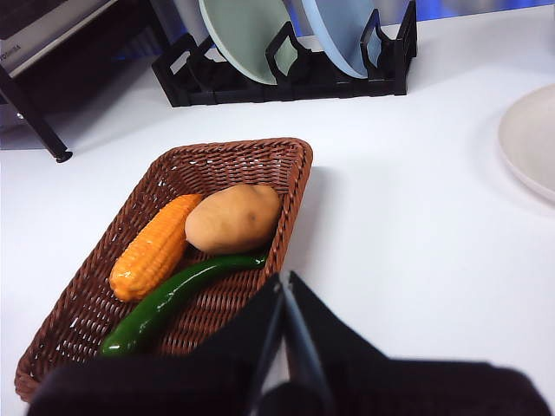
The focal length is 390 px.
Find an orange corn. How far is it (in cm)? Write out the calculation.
Location: (157, 246)
Endpoints: (117, 298), (202, 197)
Span in pixels = √((202 - 117)² + (298 - 197)²) = 132 px
Actual span ≈ 13.3 cm
Distance from the camera = focal length × actual span / span in pixels = 390 × 13.3 / 132 = 39.3 cm
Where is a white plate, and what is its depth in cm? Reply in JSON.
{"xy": [531, 139], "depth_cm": 40.9}
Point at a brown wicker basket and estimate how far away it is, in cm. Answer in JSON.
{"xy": [95, 303], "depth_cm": 36.2}
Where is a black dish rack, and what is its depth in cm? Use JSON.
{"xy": [286, 74], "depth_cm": 62.7}
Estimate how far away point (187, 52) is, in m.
0.76
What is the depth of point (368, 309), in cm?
33.3
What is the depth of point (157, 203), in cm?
44.4
